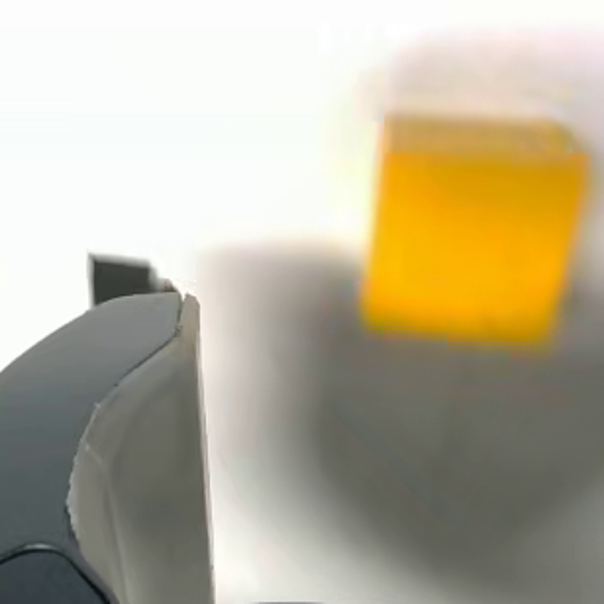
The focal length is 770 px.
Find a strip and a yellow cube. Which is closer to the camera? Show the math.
Strip: at (124, 273), depth ≈ 22.6 cm
Yellow cube: at (477, 228), depth ≈ 15.6 cm
Comparison: 15.6 < 22.6
Closer to the camera: yellow cube
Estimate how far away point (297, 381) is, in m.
0.228
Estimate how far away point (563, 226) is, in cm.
15.3
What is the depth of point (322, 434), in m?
0.234
